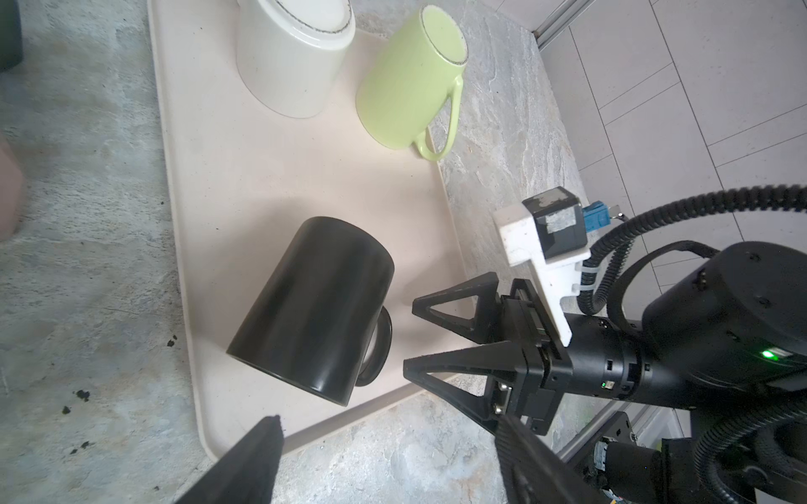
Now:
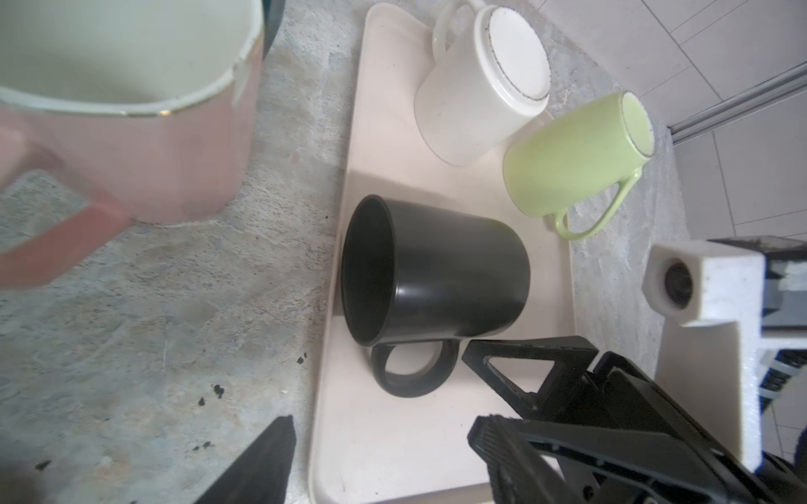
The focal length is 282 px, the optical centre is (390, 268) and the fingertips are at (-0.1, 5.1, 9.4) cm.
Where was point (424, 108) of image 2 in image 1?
[244, 64]
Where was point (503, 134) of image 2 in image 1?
[327, 73]
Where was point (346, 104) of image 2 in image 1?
[153, 82]
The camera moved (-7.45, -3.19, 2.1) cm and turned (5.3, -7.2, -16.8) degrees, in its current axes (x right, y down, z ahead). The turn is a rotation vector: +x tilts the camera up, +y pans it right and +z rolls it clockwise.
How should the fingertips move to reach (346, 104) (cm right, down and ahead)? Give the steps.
Same point in image 1: (153, 82)
Lens distortion: small
Corrected for the turn = (153, 82) rotated by (-5.3, 7.2, 16.8) degrees = (269, 83)
Disparity in x = 269 - 346 = -77 px
Pixels from centre = 269 - 390 = -121 px
Depth = (focal length × move right - pixels from centre × move ahead) / disparity = (282 × (-7.45) - (-121) × 2.1) / (-77) = (-2100.9 - (-254.1)) / (-77) = -1846.8 / (-77) = 24.0 cm
Right of the camera ≈ -3.7 cm
Down from the camera ≈ -13.1 cm
From the fingertips = (right, down, depth) - fingertips = (-3.7, -13.1, 24.0) - (-0.1, 5.1, 9.4) = (-3.6, -18.2, 14.6) cm
Between the fingers? no
